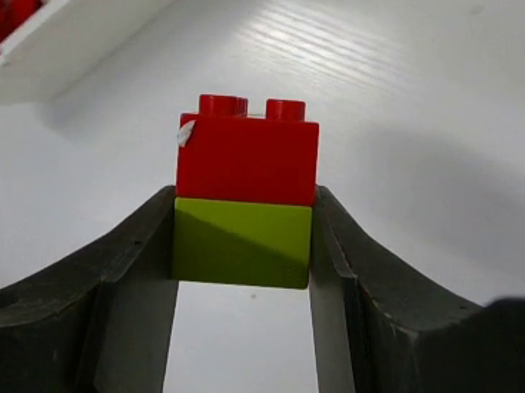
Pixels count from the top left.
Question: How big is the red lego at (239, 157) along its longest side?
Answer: Approximately 1.2 inches.

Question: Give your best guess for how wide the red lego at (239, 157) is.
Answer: Approximately 0.7 inches.

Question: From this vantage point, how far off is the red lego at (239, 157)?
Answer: Approximately 5.0 inches.

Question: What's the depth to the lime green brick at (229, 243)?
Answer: Approximately 5.0 inches.

